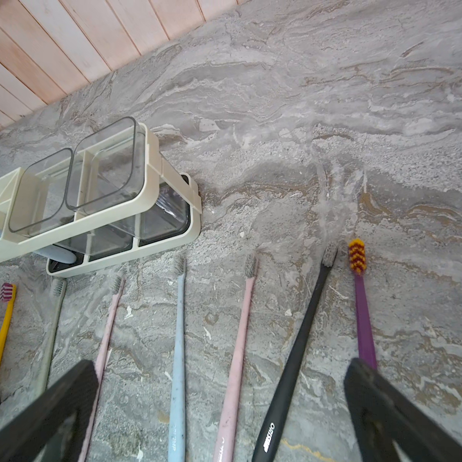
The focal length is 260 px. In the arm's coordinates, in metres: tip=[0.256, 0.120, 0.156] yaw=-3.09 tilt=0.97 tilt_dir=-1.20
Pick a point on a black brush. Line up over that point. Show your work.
Black brush: pixel (304, 340)
Going straight down, the gripper lands at: (294, 366)
Gap right in the picture ≈ 0.010 m
Gap up in the picture ≈ 0.019 m
Picture right, in the arm's axes = (cos(yaw), sin(yaw)) = (cos(-3.09), sin(-3.09)) = (-0.999, -0.052)
Picture up, in the arm's axes = (-sin(yaw), cos(yaw)) = (0.052, -0.999)
Move = gap right × picture right + gap up × picture up = 0.010 × (-0.999, -0.052) + 0.019 × (0.052, -0.999) = (-0.009, -0.020) m
New position = tip + move = (0.256, 0.120) + (-0.009, -0.020) = (0.247, 0.100) m
Distance to move = √((-0.009)² + (-0.020)²) = 0.022 m
Lined up already (within 0.02 m)? 0.022 ≥ 0.02, so no
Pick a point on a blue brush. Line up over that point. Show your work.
Blue brush: pixel (179, 340)
Going straight down, the gripper lands at: (294, 366)
Gap right in the picture ≈ -0.111 m
Gap up in the picture ≈ 0.019 m
Picture right, in the arm's axes = (cos(yaw), sin(yaw)) = (cos(-3.09), sin(-3.09)) = (-0.999, -0.052)
Picture up, in the arm's axes = (-sin(yaw), cos(yaw)) = (0.052, -0.999)
Move = gap right × picture right + gap up × picture up = -0.111 × (-0.999, -0.052) + 0.019 × (0.052, -0.999) = (0.112, -0.013) m
New position = tip + move = (0.256, 0.120) + (0.112, -0.013) = (0.368, 0.107) m
Distance to move = √(0.112² + (-0.013)²) = 0.113 m
Lined up already (within 0.02 m)? 0.113 ≥ 0.02, so no
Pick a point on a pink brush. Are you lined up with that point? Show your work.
Pink brush: pixel (107, 336)
Going straight down, the gripper lands at: (294, 366)
Gap right in the picture ≈ -0.208 m
Gap up in the picture ≈ 0.024 m
Picture right, in the arm's axes = (cos(yaw), sin(yaw)) = (cos(-3.09), sin(-3.09)) = (-0.999, -0.052)
Picture up, in the arm's axes = (-sin(yaw), cos(yaw)) = (0.052, -0.999)
Move = gap right × picture right + gap up × picture up = -0.208 × (-0.999, -0.052) + 0.024 × (0.052, -0.999) = (0.209, -0.013) m
New position = tip + move = (0.256, 0.120) + (0.209, -0.013) = (0.465, 0.107) m
Distance to move = √(0.209² + (-0.013)²) = 0.209 m
Lined up (within 0.02 m)? 0.209 ≥ 0.02, so no
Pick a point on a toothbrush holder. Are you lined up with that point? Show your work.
Toothbrush holder: pixel (154, 160)
Going straight down, the gripper lands at: (294, 366)
Gap right in the picture ≈ -0.092 m
Gap up in the picture ≈ 0.155 m
Picture right, in the arm's axes = (cos(yaw), sin(yaw)) = (cos(-3.09), sin(-3.09)) = (-0.999, -0.052)
Picture up, in the arm's axes = (-sin(yaw), cos(yaw)) = (0.052, -0.999)
Move = gap right × picture right + gap up × picture up = -0.092 × (-0.999, -0.052) + 0.155 × (0.052, -0.999) = (0.100, -0.150) m
New position = tip + move = (0.256, 0.120) + (0.100, -0.150) = (0.356, -0.030) m
Distance to move = √(0.100² + (-0.150)²) = 0.180 m
Lined up (within 0.02 m)? 0.180 ≥ 0.02, so no
